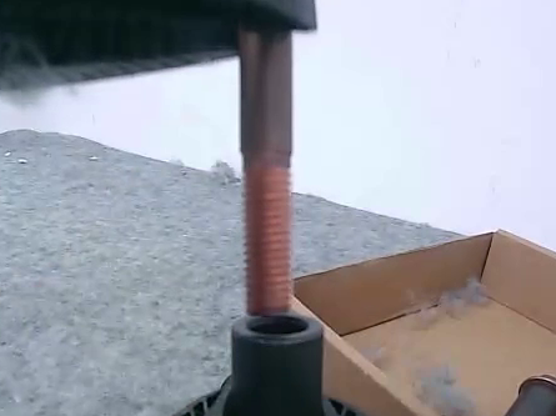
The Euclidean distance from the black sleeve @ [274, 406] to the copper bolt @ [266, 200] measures 4.0 centimetres.
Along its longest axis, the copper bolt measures 5.2 centimetres.
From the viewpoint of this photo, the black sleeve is 10.9 centimetres away.
